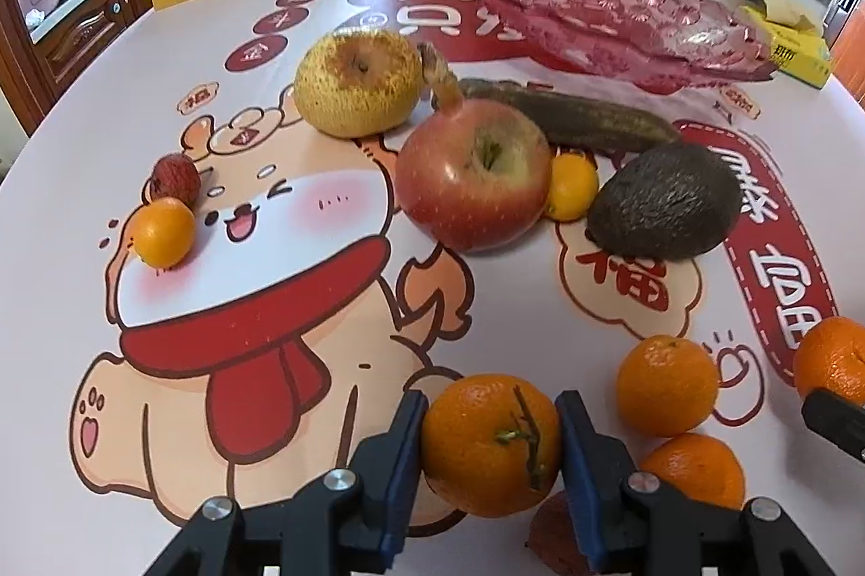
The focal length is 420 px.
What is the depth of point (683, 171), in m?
0.17
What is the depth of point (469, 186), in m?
0.15
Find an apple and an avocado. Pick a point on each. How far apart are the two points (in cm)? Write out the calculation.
Apple: at (474, 168), depth ≈ 14.6 cm
Avocado: at (673, 205), depth ≈ 16.8 cm
Difference in the image plane ≈ 8.8 cm
Depth difference = 16.8 − 14.6 = 2.2 cm
Straight-line distance = √(difference in the image plane² + depth difference²) = √(8.8² + 2.2²) = 9.1 cm
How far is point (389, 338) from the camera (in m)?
0.17
